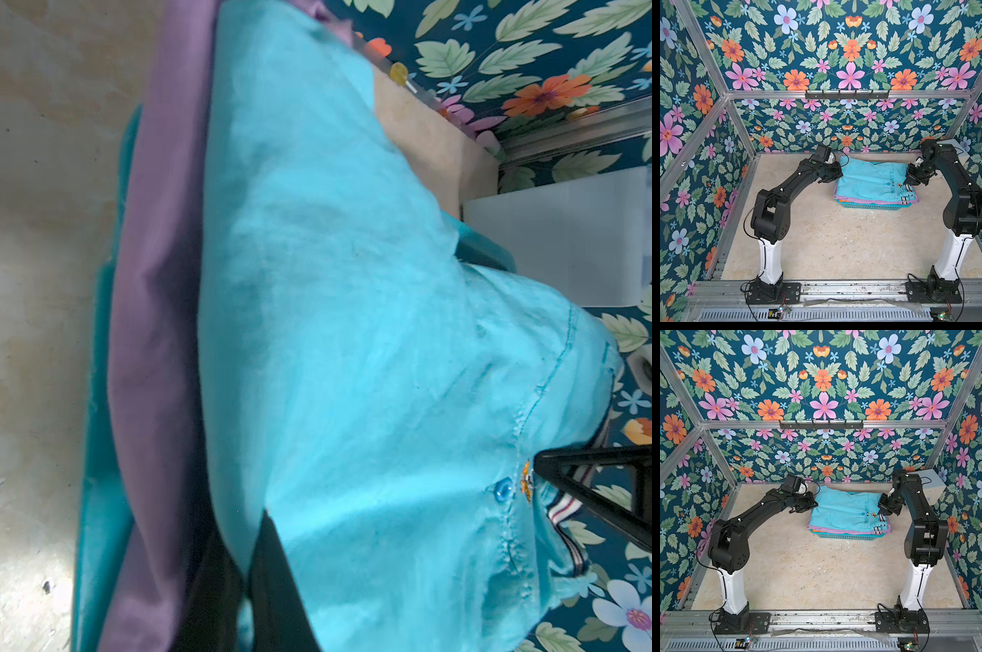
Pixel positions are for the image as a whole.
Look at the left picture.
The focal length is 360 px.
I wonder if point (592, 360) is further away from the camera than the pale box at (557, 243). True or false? False.
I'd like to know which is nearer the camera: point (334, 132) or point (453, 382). Point (334, 132).
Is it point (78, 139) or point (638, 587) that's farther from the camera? Point (638, 587).
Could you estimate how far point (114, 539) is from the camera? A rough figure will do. 94 millimetres.
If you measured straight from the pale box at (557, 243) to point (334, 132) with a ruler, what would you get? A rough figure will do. 440 millimetres.
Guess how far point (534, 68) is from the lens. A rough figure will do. 474 millimetres.
